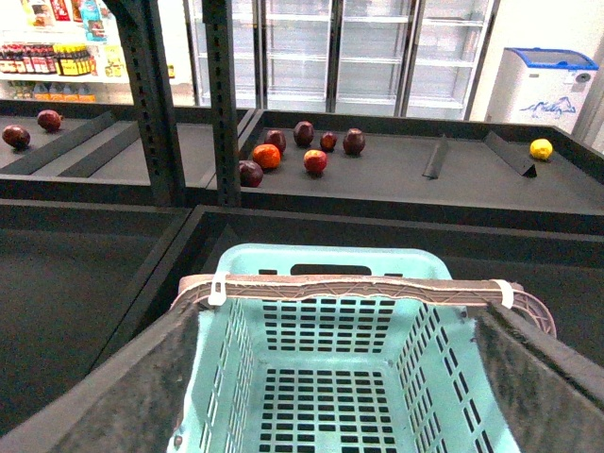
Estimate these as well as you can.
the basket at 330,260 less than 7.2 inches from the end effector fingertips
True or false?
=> False
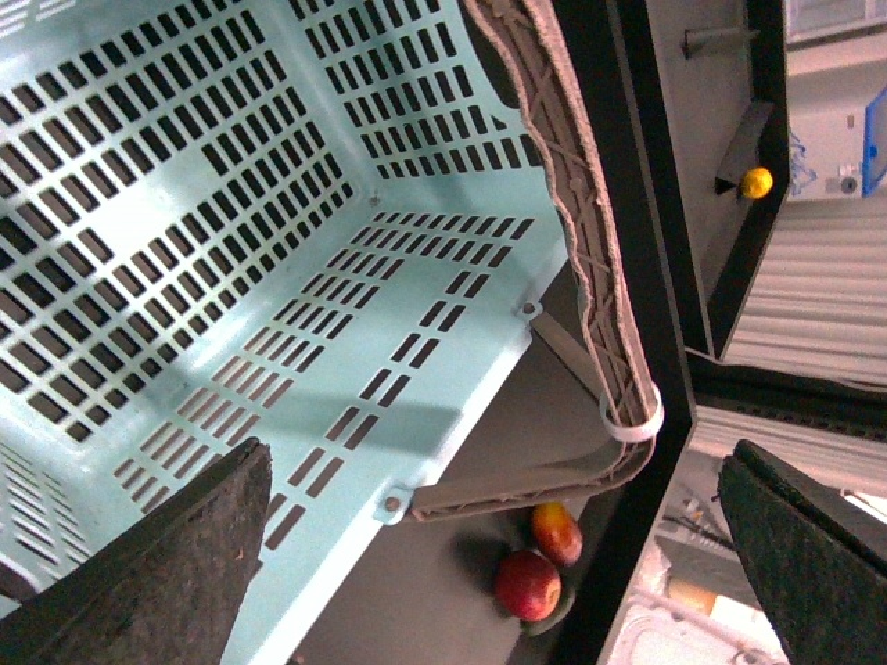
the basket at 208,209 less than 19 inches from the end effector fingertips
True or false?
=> True
